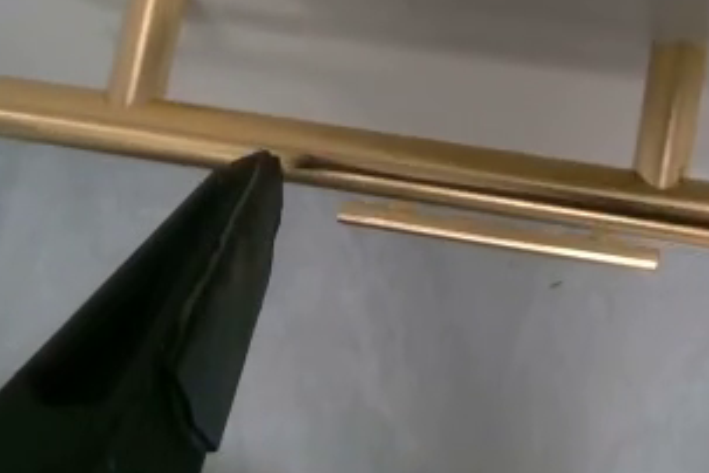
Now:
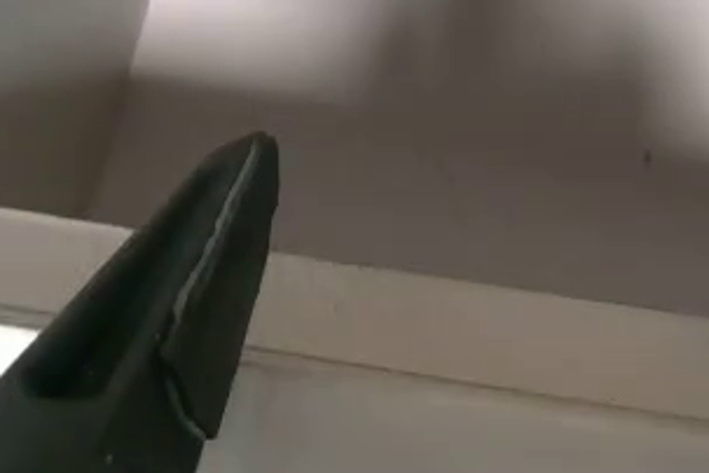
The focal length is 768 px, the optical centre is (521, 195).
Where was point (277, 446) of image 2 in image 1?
out of view
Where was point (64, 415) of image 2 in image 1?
on the gripper
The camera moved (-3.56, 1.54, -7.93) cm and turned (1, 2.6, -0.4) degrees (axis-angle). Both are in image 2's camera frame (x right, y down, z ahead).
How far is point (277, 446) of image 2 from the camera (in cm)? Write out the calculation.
Same point in image 1: out of view, so can't triangulate
Depth ~ 12.2 cm
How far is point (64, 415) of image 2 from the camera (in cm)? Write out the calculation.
Same point in image 1: it moves with the camera, so can't triangulate
Depth ~ 7.4 cm
